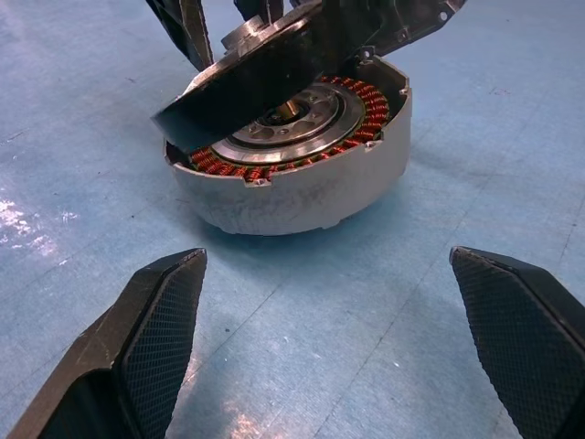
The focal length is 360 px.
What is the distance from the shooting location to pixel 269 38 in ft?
0.308

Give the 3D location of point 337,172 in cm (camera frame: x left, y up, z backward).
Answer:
(-1.5, 1.4, -11.2)

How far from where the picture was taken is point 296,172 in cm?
11.0

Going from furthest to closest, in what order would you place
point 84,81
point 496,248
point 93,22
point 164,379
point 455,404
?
1. point 93,22
2. point 84,81
3. point 496,248
4. point 455,404
5. point 164,379

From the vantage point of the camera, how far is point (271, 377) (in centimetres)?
10.5

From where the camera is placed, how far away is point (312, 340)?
0.370ft

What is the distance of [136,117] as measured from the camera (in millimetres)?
204

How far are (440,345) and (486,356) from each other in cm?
2.7

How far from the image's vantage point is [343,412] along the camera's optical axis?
0.323ft

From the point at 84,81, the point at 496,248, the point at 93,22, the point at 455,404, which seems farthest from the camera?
the point at 93,22

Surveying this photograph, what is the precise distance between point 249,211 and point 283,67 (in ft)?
0.154

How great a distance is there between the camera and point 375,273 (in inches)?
5.08

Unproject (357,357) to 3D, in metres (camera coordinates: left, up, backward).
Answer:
(-0.021, -0.042, -0.109)

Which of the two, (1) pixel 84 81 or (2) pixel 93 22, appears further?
(2) pixel 93 22

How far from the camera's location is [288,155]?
0.421 ft

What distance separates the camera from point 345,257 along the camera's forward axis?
13.4 cm

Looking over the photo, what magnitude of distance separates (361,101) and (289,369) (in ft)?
0.327

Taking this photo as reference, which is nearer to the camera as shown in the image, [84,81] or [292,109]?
[292,109]

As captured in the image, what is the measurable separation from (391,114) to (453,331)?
80 millimetres

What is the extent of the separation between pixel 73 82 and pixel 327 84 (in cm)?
17.9

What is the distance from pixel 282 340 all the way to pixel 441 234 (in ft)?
0.246

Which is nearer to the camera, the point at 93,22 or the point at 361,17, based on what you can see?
the point at 361,17

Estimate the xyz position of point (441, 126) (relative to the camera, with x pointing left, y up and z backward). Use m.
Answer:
(-0.082, 0.049, -0.193)
